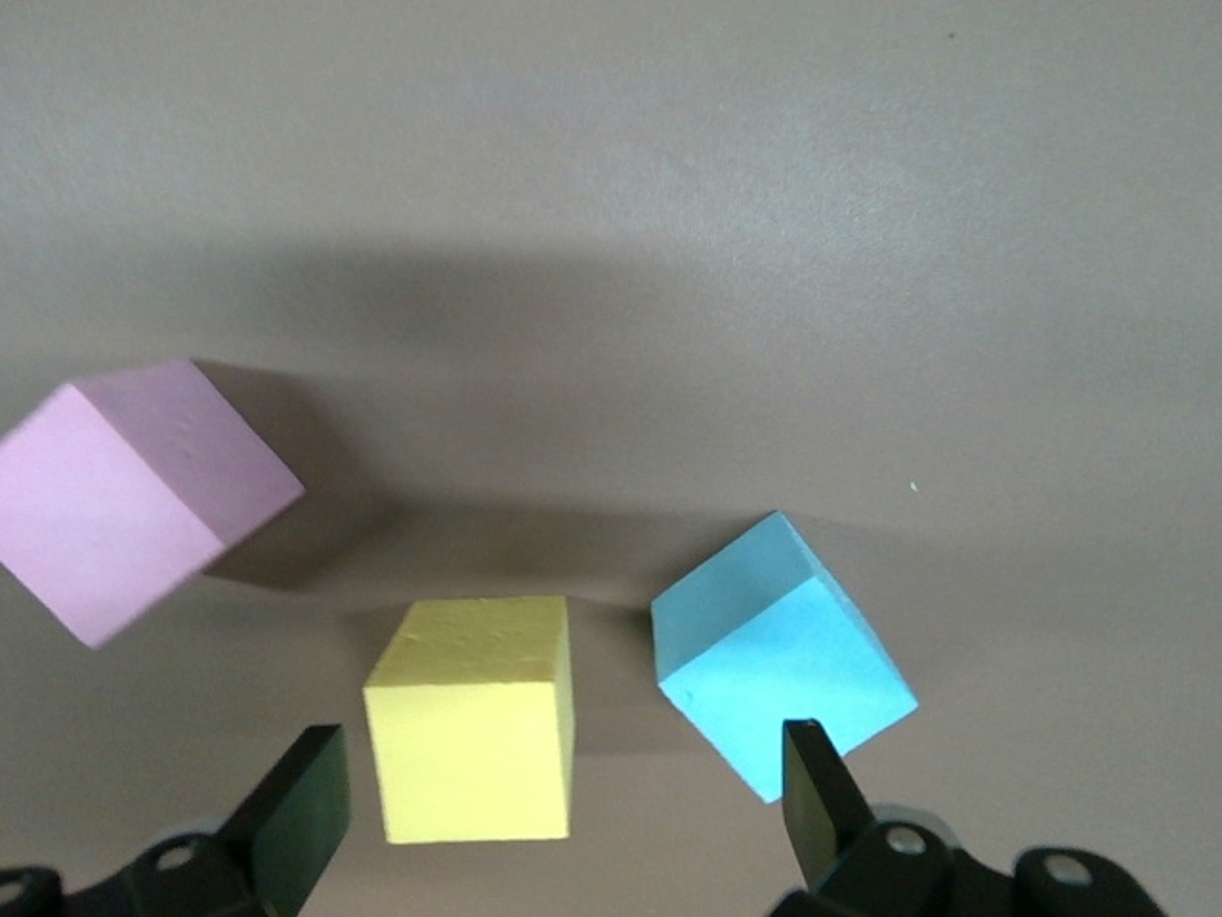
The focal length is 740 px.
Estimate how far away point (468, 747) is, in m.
0.234
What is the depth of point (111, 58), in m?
0.237
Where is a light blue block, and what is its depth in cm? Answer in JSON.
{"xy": [779, 656], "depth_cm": 22.9}
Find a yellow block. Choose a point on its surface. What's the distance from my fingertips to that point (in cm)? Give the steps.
Where the fingertips would meet: pixel (566, 730), depth: about 16.4 cm
Yellow block: pixel (472, 715), depth: about 23.2 cm
Ahead = object depth - fingertip depth = 23.2 - 16.4 = 6.8 cm
Right of the fingertips: about -3.4 cm
Down from the fingertips: about 2.0 cm
Straight-line distance = sqrt(ahead^2 + right^2 + down^2) = sqrt(6.8^2 + (-3.4)^2 + 2.0^2) = 7.9 cm
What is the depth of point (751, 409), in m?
0.267
